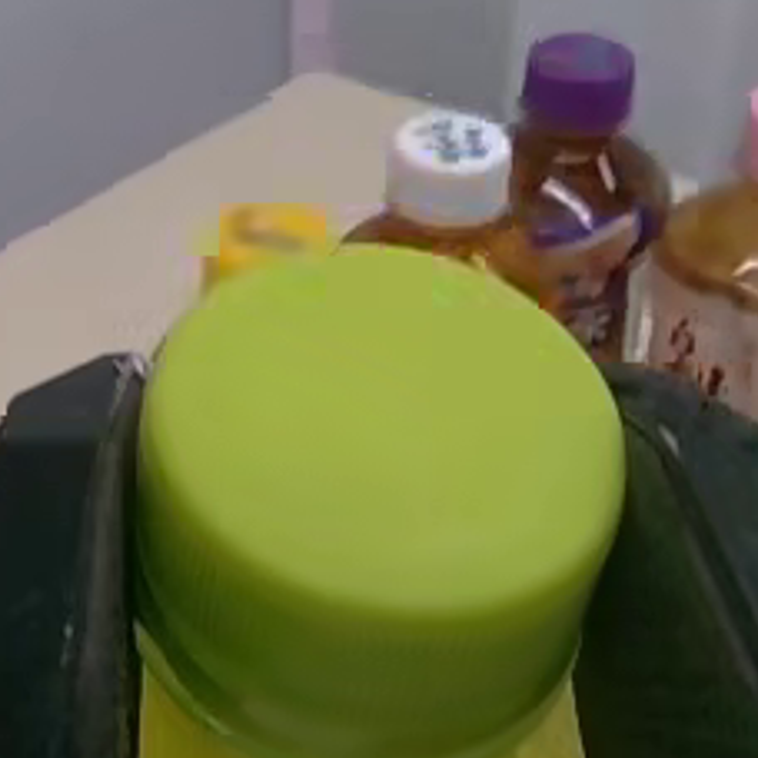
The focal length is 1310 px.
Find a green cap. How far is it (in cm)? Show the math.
Position in the image: (377, 440)
Opposite edges: (141, 505), (616, 521)
Apparent size = sqrt((616 - 141)^2 + (521 - 505)^2) = 475 px
Physical size ≈ 2.8 cm
Depth = focal length * physical size / apparent size = 1310 * 2.8 / 475 = 7.7 cm
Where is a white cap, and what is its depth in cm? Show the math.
Position in the image: (453, 157)
Opposite edges: (391, 164), (507, 174)
Apparent size = sqrt((507 - 391)^2 + (174 - 164)^2) = 116 px
Physical size ≈ 3.0 cm
Depth = focal length * physical size / apparent size = 1310 * 3.0 / 116 = 33.9 cm
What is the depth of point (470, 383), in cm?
8.4
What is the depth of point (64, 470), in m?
0.075
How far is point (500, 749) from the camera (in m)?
0.082
